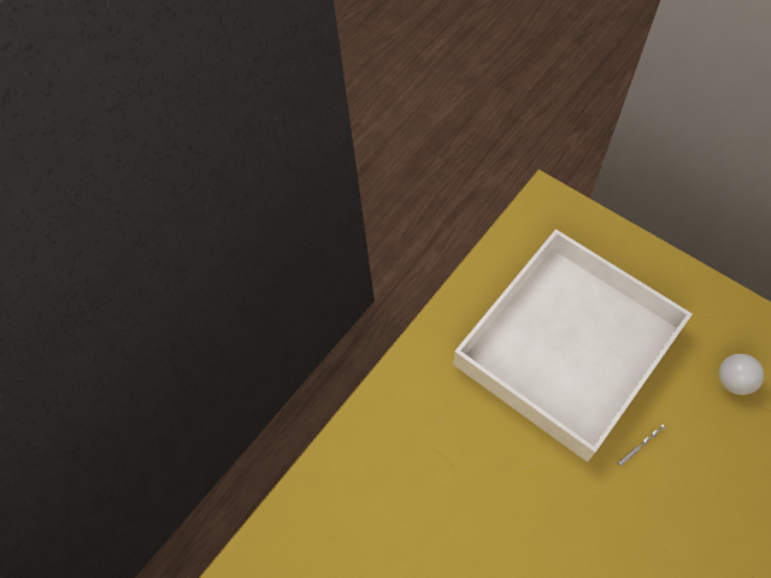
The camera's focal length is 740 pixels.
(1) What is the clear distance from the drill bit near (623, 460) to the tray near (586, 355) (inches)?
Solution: 1.0 inches
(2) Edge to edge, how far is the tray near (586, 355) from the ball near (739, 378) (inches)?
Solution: 2.2 inches
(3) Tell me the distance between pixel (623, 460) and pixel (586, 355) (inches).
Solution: 4.8 inches
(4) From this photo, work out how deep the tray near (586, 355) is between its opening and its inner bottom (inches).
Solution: 1.5 inches
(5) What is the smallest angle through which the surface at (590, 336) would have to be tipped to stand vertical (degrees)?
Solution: 90 degrees
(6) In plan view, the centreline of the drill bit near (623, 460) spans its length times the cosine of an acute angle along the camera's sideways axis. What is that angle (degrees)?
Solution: 38 degrees
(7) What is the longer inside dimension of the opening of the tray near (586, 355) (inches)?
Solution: 7.5 inches
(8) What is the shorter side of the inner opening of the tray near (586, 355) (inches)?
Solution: 6.7 inches
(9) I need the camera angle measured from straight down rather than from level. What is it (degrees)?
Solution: 27 degrees
